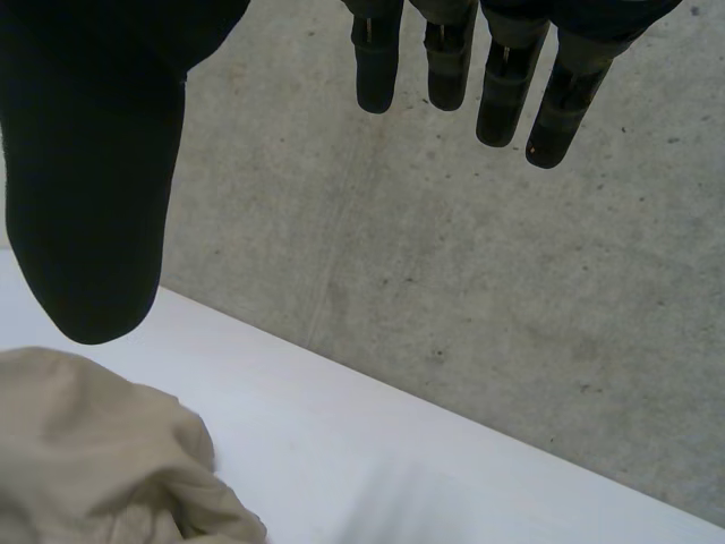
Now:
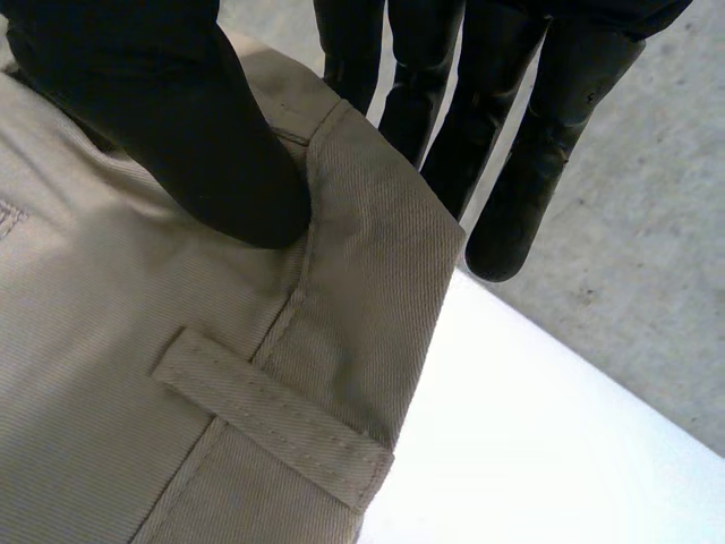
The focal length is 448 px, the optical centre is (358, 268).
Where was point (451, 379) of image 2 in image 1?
[297, 468]
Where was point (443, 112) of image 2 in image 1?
[286, 231]
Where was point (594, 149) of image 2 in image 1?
[406, 236]
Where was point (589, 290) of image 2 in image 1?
[439, 351]
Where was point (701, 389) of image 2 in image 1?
[547, 412]
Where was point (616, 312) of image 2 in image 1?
[465, 364]
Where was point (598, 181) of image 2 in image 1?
[417, 261]
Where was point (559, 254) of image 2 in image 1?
[407, 327]
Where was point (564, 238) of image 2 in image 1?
[407, 313]
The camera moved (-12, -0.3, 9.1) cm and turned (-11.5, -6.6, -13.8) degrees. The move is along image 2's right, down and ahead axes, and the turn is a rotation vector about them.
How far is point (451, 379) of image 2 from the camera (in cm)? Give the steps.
In image 1: (297, 468)
Lens distortion: small
Corrected for the turn = (297, 468) rotated by (11.5, 6.6, 13.8) degrees = (319, 354)
Parallax in x = 319 - 451 = -132 px
Pixels from centre = 319 - 358 = -39 px
Depth = (focal length · move right - pixels from centre · move ahead) / parallax = (448 · (-12) - (-39) · 9.1) / (-132) = (-5376 - (-354.9)) / (-132) = -5021.1 / (-132) = 38.0 cm
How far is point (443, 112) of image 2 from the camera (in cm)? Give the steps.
In image 1: (286, 231)
Lens distortion: small
Corrected for the turn = (286, 231) rotated by (11.5, 6.6, 13.8) degrees = (358, 129)
Parallax in x = 358 - 443 = -85 px
Pixels from centre = 358 - 358 = 0 px
Depth = (focal length · move right - pixels from centre · move ahead) / parallax = (448 · (-12) - 0 · 9.1) / (-85) = (-5376 - 0) / (-85) = -5376 / (-85) = 63.2 cm
